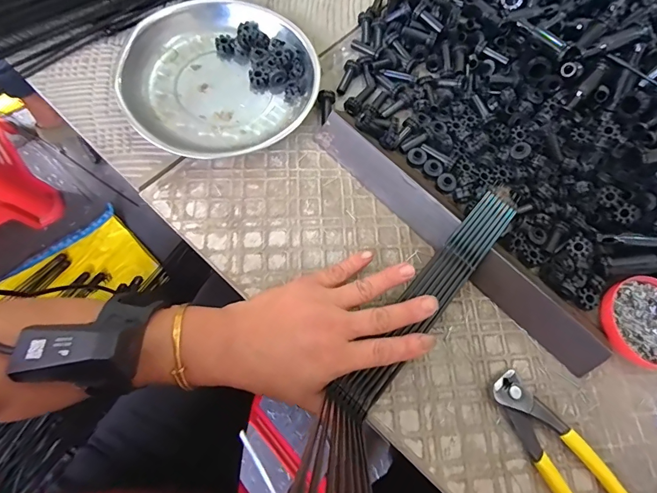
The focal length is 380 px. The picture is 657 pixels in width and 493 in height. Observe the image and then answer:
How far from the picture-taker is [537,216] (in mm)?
351

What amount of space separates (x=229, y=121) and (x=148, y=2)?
170 millimetres

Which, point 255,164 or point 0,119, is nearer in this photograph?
point 255,164

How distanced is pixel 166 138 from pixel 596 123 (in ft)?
1.403

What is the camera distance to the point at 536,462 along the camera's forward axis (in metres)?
0.294

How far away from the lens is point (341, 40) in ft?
1.384

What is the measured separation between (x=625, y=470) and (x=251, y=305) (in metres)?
0.321

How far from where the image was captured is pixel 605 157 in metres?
0.355

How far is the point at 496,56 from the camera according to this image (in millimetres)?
396

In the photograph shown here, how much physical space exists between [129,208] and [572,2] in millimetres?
1162

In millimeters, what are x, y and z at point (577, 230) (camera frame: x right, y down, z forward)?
(237, -17, 350)

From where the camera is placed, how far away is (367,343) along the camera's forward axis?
289 mm

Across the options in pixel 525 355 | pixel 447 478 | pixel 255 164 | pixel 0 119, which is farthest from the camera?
pixel 0 119

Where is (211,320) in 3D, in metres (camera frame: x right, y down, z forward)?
(-0.087, 0.054, 0.296)

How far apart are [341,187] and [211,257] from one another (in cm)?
13.5

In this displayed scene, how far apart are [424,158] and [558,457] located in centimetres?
27.4

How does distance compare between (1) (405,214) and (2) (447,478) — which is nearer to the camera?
(2) (447,478)

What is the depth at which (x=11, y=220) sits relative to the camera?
3.567 feet

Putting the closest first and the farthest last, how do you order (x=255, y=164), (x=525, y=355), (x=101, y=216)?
(x=525, y=355) < (x=255, y=164) < (x=101, y=216)

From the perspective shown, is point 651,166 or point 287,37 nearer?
point 651,166

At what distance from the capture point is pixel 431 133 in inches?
14.68

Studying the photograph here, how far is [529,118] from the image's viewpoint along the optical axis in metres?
0.371

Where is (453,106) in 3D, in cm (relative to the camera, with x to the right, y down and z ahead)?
(13.3, -14.9, 38.6)
